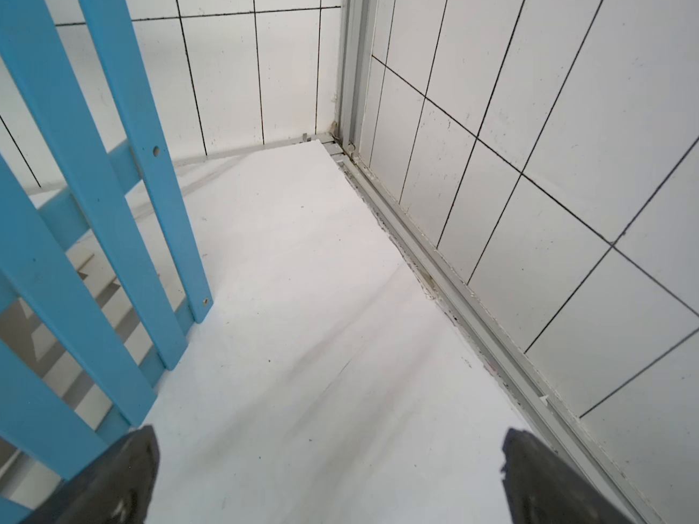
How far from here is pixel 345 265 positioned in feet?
1.105

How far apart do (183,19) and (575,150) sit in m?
0.376

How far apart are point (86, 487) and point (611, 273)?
30.6cm

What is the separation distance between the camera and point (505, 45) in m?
0.288

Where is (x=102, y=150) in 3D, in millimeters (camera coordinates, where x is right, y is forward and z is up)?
(-112, 154, 47)

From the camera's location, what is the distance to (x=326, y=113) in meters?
0.497

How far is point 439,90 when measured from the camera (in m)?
0.360

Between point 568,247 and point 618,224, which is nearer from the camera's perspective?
point 618,224

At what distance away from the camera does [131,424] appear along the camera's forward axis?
222 millimetres

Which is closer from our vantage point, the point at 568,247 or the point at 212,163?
the point at 568,247

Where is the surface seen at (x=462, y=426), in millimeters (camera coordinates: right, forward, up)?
(75, 252, -102)

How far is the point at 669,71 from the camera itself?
20.4cm

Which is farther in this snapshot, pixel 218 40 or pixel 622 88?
pixel 218 40

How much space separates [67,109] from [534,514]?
0.641 feet

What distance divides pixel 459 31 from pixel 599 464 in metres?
0.348

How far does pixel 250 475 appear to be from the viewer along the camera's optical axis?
218 mm

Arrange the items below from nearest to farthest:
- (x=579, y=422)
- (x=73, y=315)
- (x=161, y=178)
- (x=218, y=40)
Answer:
(x=73, y=315), (x=161, y=178), (x=579, y=422), (x=218, y=40)

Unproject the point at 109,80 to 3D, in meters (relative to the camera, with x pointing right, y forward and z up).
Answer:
(-0.109, 0.154, 0.077)

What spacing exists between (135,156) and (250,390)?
6.22 inches

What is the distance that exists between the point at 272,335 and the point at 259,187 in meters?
0.179

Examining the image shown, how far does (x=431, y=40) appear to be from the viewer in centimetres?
35.3

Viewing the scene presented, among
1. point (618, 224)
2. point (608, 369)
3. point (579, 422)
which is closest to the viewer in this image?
point (618, 224)

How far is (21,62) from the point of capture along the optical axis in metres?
0.114
